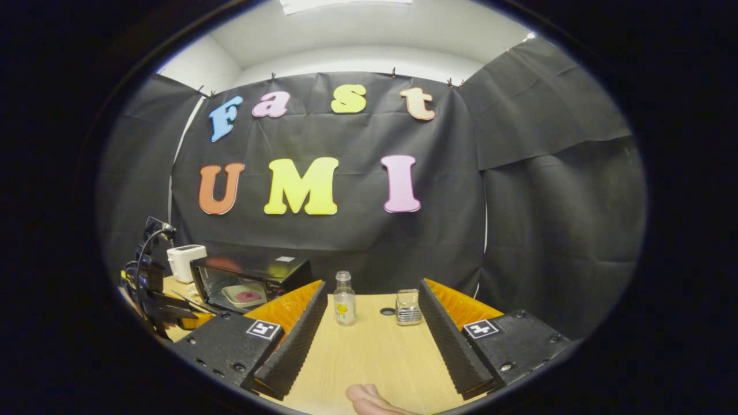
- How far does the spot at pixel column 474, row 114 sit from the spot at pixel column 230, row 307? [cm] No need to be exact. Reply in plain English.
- Going straight from the spot at pixel column 230, row 307 to the spot at pixel column 474, row 114 covers 154 cm.
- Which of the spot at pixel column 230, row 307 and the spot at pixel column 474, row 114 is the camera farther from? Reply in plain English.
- From the camera's viewpoint, the farther of the spot at pixel column 230, row 307 and the spot at pixel column 474, row 114 is the spot at pixel column 474, row 114.
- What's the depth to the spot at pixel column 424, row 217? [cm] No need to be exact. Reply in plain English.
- The spot at pixel column 424, row 217 has a depth from the camera of 84 cm.
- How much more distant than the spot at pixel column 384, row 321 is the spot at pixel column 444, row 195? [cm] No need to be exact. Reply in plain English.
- The range offset of the spot at pixel column 444, row 195 beyond the spot at pixel column 384, row 321 is 40 cm.
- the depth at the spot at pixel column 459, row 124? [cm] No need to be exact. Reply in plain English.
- The estimated depth of the spot at pixel column 459, row 124 from the camera is 90 cm.
